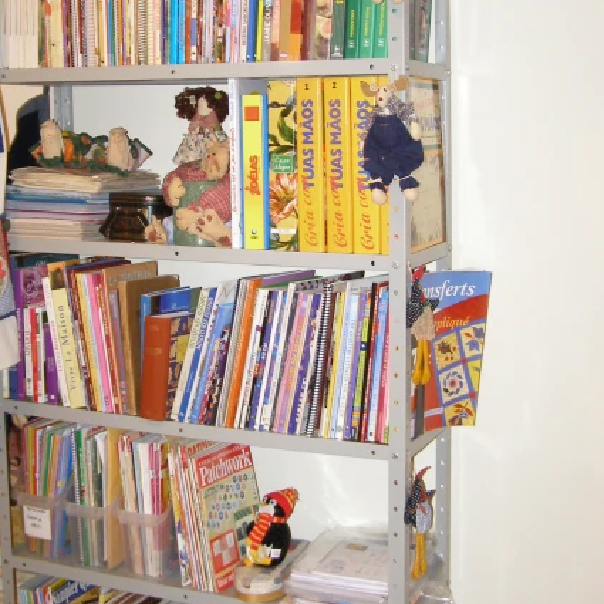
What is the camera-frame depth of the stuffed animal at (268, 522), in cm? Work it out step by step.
Opposite edges: (276, 490), (263, 567)
Real size parallel to the image plane ≈ 15.0 cm
Size in the image = √((276 - 263)² + (567 - 490)²) = 78 px
Focal length ≈ 900 px
Depth = focal length · real size / size in the image = 900 · 15.0 / 78 = 173.1 cm
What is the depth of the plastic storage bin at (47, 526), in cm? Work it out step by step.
Opposite edges: (43, 497), (43, 556)
Real size parallel to the image plane ≈ 12.5 cm
Size in the image = 556 - 497 = 59 px
Depth = focal length · real size / size in the image = 900 · 12.5 / 59 = 190.7 cm
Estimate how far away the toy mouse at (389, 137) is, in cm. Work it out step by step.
Opposite edges: (397, 82), (409, 200)
Real size parallel to the image plane ≈ 18.9 cm
Size in the image = √((409 - 397)² + (200 - 82)²) = 119 px
Depth = focal length · real size / size in the image = 900 · 18.9 / 119 = 142.9 cm
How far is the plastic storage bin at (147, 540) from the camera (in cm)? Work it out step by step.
Opposite edges: (147, 514), (147, 578)
Real size parallel to the image plane ≈ 12.9 cm
Size in the image = 578 - 514 = 64 px
Depth = focal length · real size / size in the image = 900 · 12.9 / 64 = 181.4 cm
